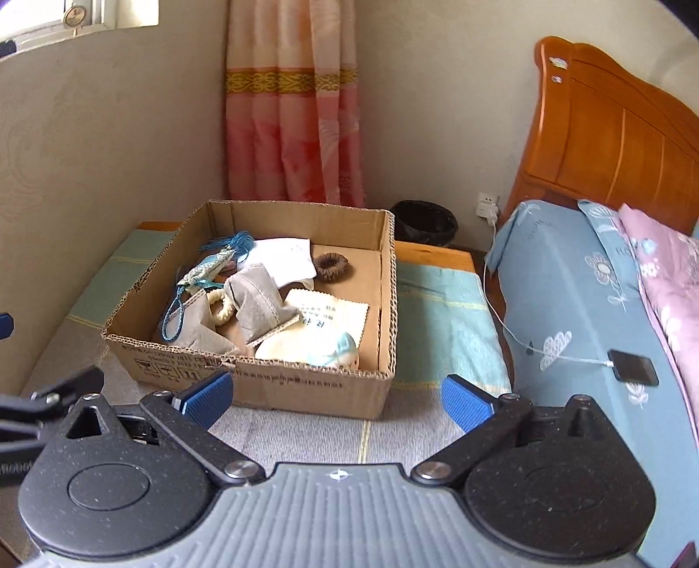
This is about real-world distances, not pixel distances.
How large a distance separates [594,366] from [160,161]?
93.3cm

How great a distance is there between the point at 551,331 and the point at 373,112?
2.945ft

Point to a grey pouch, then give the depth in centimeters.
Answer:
(257,302), 30.9 centimeters

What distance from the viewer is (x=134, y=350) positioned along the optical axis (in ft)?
0.765

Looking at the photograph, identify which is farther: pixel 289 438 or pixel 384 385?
pixel 289 438

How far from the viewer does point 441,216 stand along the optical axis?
3.825 ft

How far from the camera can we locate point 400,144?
1069 mm

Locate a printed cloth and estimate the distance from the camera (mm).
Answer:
[328,314], 333 mm

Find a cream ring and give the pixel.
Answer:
(218, 307)

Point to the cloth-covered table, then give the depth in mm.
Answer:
(441, 314), 374 mm

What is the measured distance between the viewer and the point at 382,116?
100.8cm

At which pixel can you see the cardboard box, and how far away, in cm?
(306, 383), 23.6 cm

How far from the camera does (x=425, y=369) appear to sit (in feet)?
1.042

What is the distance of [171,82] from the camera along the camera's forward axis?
46.2 centimetres

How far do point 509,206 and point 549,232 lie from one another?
1.003ft

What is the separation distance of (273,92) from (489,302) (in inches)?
37.35

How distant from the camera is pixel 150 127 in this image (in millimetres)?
453

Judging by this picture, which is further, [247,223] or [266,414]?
[247,223]

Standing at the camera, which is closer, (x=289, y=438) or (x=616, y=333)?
(x=289, y=438)

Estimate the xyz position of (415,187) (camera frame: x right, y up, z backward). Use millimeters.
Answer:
(295, 435, -1180)

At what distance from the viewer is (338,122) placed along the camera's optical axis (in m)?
0.762

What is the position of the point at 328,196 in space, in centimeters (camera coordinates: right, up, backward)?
(-2.9, 28.3, -85.7)
